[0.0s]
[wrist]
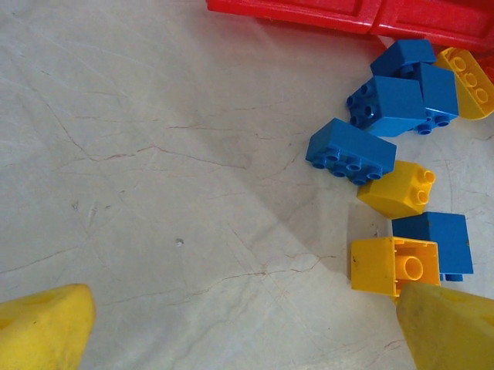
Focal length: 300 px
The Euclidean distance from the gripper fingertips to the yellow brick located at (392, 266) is 4 in.
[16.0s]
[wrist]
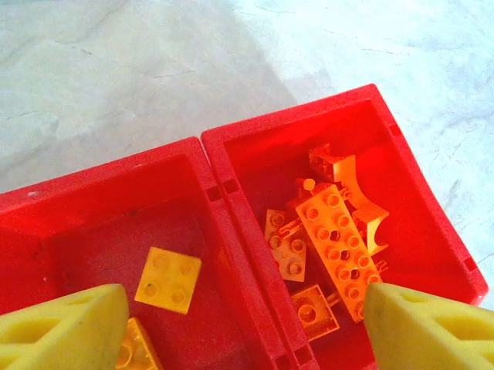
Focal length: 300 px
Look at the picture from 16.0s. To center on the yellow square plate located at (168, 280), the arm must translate left.
